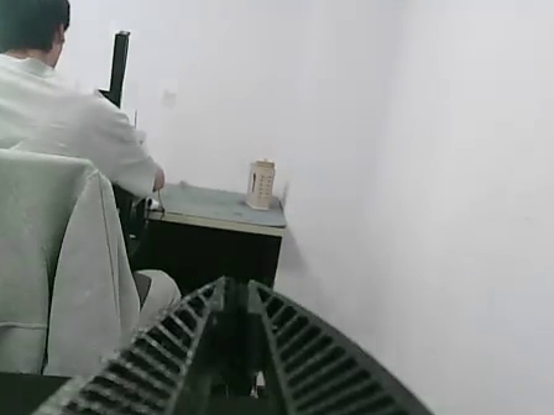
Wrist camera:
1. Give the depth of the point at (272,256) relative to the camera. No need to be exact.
Around 2.1 m.
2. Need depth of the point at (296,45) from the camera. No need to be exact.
2.2 m.
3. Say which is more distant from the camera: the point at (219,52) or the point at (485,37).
The point at (219,52) is further.
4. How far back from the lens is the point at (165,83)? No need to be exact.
Maybe 2.2 m.
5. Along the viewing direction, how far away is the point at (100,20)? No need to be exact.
Roughly 2.1 m.
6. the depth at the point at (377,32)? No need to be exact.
1.6 m.
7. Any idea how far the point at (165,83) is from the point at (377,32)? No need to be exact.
The distance is about 0.9 m.
